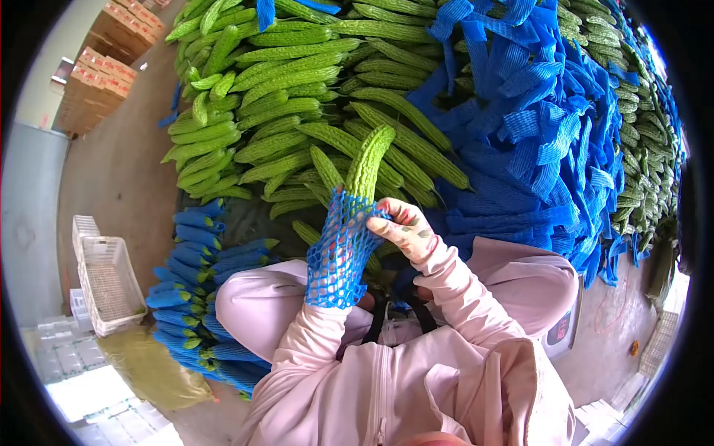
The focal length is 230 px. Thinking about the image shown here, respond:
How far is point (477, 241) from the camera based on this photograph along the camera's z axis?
1.580 ft

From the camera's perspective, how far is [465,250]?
525 mm

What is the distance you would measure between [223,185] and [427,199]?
0.691m

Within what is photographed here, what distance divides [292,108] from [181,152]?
450mm

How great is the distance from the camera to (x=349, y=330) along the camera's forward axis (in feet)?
1.430

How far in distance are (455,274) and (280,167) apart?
522 millimetres

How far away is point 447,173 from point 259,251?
0.610m

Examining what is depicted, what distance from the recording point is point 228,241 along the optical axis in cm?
80.8

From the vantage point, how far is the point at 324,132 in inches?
21.69

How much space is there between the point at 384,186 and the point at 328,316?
35.4cm

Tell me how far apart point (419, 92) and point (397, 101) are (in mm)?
80

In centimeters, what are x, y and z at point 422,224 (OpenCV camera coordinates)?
(10.1, 1.2, 30.0)

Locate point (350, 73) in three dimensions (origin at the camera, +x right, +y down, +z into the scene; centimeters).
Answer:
(0.8, -45.3, 62.3)

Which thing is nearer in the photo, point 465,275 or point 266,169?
point 465,275

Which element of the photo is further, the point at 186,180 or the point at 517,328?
the point at 186,180

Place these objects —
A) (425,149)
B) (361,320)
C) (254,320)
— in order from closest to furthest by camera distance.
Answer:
(254,320) → (361,320) → (425,149)

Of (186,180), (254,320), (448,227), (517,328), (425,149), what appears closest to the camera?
(517,328)

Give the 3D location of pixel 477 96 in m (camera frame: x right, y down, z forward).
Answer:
(0.328, -0.301, 0.452)

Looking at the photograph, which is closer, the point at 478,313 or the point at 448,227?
the point at 478,313

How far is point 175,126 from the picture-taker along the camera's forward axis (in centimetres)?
57.0

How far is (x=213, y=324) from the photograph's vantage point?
0.560 m

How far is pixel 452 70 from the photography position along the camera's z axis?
0.493 metres

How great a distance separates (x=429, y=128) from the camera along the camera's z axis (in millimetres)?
535
